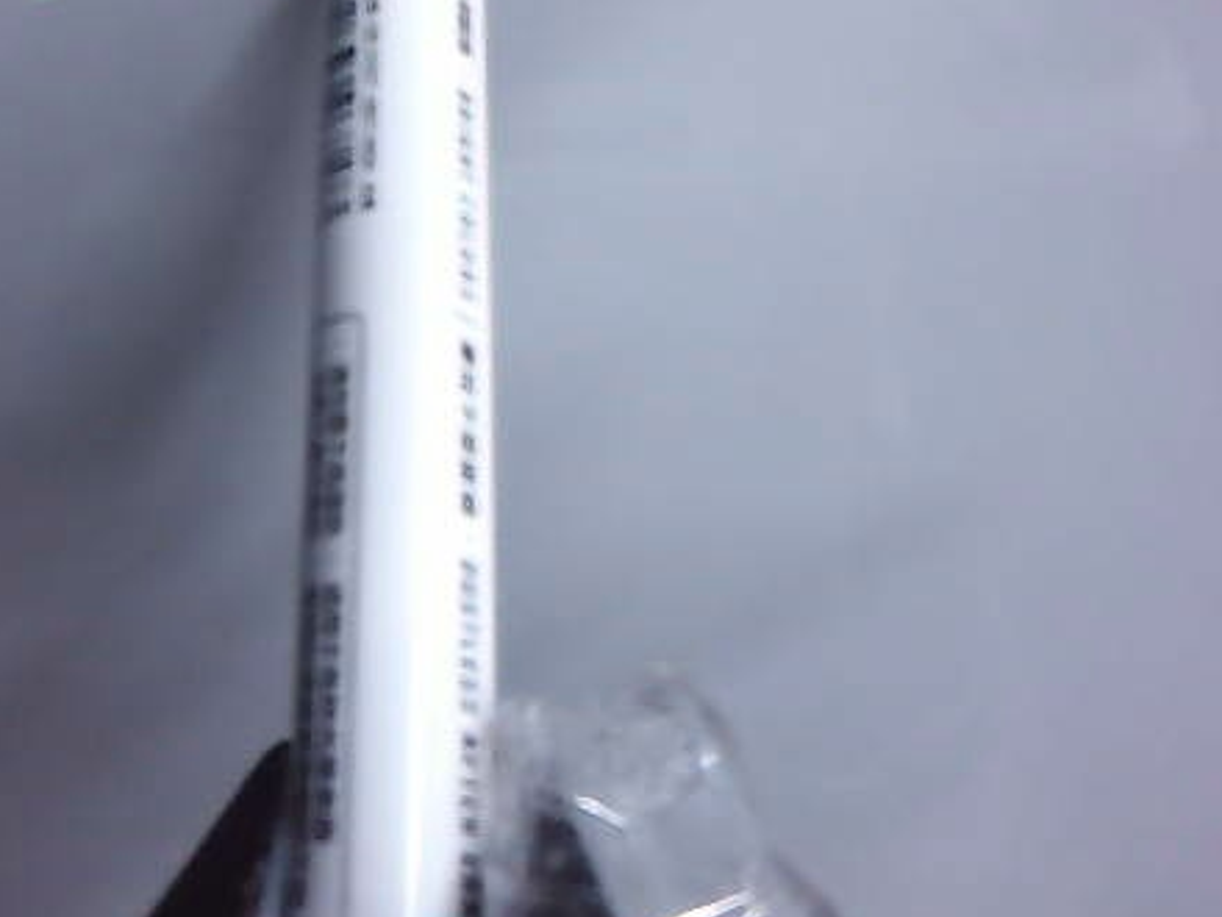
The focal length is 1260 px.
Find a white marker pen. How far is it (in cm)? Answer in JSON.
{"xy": [395, 568], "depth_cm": 9.4}
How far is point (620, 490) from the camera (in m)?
0.185
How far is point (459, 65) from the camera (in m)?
0.114
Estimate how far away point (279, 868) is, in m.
0.084
